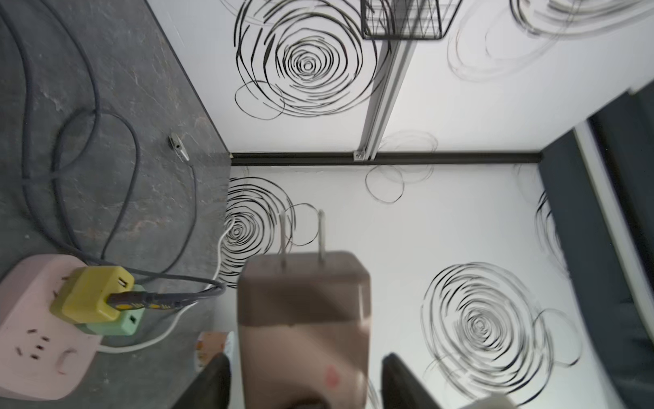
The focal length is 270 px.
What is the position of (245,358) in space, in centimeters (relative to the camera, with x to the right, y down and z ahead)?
(-2.4, 4.2, 7.7)

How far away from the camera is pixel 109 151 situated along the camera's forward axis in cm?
30.9

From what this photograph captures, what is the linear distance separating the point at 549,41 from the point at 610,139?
197.2cm

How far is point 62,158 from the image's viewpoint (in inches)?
9.69

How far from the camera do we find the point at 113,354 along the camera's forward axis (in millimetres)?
309

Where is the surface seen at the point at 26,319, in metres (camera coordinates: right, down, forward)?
(-0.227, 0.081, 0.186)

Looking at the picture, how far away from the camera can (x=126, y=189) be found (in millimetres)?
339

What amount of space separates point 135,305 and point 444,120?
2.455ft

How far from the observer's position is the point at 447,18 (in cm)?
48.1

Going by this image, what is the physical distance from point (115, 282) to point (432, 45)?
1.957ft

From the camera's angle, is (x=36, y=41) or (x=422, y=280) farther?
(x=422, y=280)

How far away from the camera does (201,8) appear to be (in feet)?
1.447

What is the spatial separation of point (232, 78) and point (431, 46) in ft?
1.316

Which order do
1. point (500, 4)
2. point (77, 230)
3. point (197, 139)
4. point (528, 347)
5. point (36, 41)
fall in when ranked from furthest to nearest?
point (528, 347)
point (197, 139)
point (500, 4)
point (77, 230)
point (36, 41)

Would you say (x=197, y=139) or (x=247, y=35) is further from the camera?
(x=197, y=139)

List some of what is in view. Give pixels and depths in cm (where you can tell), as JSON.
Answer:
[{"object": "green adapter", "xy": [118, 324], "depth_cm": 22.5}, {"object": "yellow adapter", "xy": [94, 295], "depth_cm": 20.6}, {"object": "charger adapter", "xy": [304, 299], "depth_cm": 7.6}, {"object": "prongs", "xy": [321, 237]}, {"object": "free socket", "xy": [35, 342], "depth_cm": 19.1}]

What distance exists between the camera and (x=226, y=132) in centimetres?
73.0

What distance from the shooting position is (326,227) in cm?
79.1
